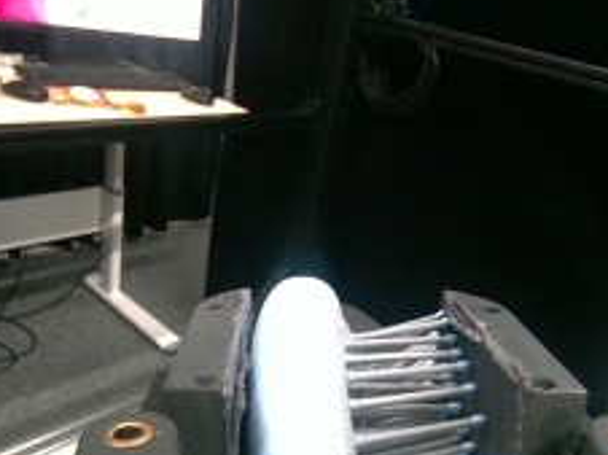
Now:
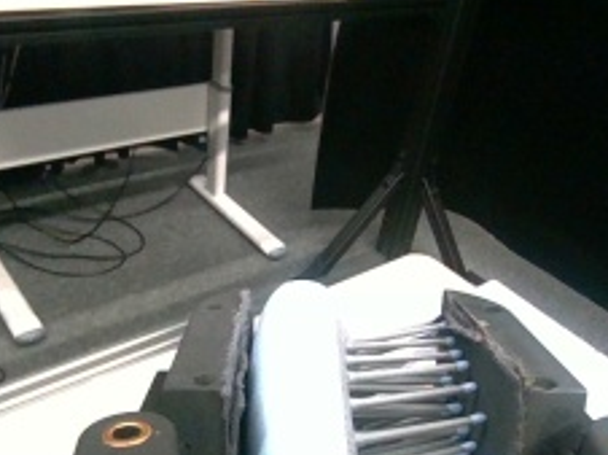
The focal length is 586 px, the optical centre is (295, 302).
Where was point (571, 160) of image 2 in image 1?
[434, 253]
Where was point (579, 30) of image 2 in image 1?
[429, 145]
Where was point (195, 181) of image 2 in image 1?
[89, 279]
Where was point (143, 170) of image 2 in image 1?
[36, 270]
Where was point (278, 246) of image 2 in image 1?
[173, 340]
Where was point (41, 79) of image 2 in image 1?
out of view
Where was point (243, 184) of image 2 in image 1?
[138, 281]
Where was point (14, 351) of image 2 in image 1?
out of view
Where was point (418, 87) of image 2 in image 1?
[297, 191]
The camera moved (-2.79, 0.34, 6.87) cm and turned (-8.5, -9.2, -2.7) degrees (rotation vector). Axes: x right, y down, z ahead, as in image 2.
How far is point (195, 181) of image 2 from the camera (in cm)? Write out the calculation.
Same point in image 1: (89, 279)
Lens distortion: small
Without the rotation = (89, 279) rotated by (8.5, 9.2, 2.7) degrees = (191, 186)
Shift in y = 186 - 181 = 5 px, too small to triangulate
Depth ≈ 197.9 cm
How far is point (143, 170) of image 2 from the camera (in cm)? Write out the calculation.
Same point in image 1: (36, 270)
Lens distortion: small
Without the rotation = (36, 270) rotated by (8.5, 9.2, 2.7) degrees = (142, 176)
Shift in y = 176 - 170 = 6 px, too small to triangulate
Depth ≈ 203.2 cm
